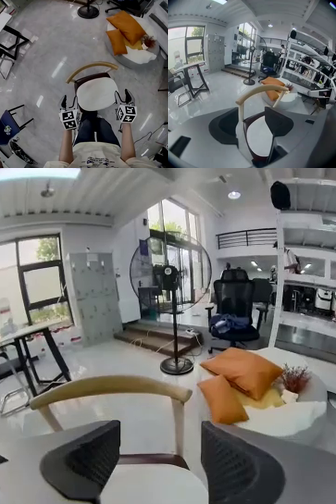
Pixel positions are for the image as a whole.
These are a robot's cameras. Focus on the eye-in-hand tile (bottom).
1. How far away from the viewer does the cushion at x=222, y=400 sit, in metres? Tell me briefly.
The cushion at x=222, y=400 sits 0.725m from the camera.
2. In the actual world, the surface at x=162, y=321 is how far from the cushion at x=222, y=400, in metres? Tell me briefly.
Straight-line distance, the surface at x=162, y=321 to the cushion at x=222, y=400: 2.698m.
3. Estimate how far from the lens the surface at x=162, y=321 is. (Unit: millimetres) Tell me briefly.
From the viewpoint of this photo, the surface at x=162, y=321 is 3288mm away.
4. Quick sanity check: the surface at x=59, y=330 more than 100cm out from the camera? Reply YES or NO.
YES.
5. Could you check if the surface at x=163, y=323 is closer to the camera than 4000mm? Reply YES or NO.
YES.
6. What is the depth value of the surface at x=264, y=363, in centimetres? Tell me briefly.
The surface at x=264, y=363 has a depth from the camera of 92.5cm.
